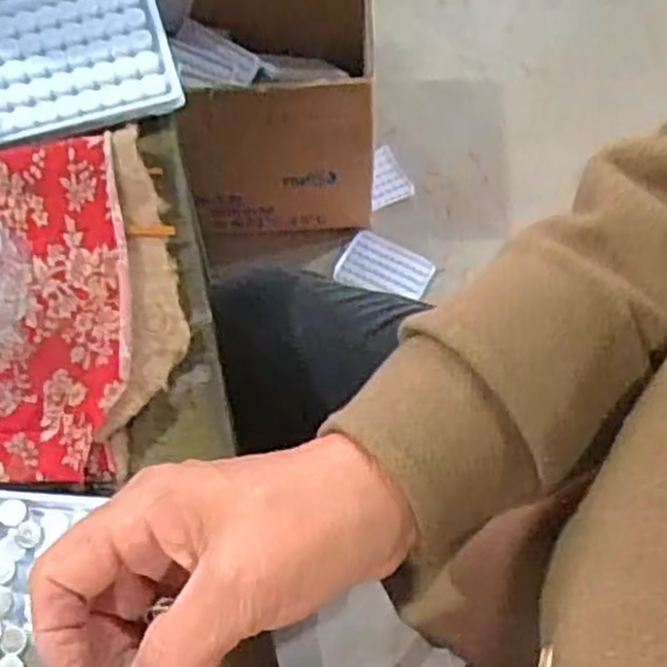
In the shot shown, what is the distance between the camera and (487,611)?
361 millimetres

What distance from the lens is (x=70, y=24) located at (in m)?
0.445

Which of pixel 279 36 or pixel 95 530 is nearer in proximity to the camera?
pixel 95 530

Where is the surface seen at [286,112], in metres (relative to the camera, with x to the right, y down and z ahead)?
(-0.057, -0.261, 0.989)

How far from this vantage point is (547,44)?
1.396m

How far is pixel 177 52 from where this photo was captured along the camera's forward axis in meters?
1.124

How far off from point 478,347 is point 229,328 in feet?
0.669

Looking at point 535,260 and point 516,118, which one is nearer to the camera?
point 535,260

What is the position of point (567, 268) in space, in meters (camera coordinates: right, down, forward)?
(0.077, -0.021, 0.276)

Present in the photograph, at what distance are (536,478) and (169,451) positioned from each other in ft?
0.540

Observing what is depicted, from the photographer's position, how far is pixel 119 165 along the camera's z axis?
0.394m

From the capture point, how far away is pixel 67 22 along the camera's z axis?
1.462ft

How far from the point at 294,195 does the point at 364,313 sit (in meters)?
0.692

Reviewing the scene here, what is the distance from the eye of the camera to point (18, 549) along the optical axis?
326 millimetres

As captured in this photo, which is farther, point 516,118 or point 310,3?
point 516,118

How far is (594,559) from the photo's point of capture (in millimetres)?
248

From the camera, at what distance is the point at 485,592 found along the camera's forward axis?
36.5cm

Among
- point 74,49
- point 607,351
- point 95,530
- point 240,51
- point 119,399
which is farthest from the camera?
point 240,51

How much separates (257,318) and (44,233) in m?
0.123

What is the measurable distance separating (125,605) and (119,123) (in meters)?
0.258

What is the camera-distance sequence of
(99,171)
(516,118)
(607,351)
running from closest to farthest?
(607,351)
(99,171)
(516,118)

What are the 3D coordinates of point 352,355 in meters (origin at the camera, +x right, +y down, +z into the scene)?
(0.010, 0.013, 0.456)

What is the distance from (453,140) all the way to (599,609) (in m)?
1.203
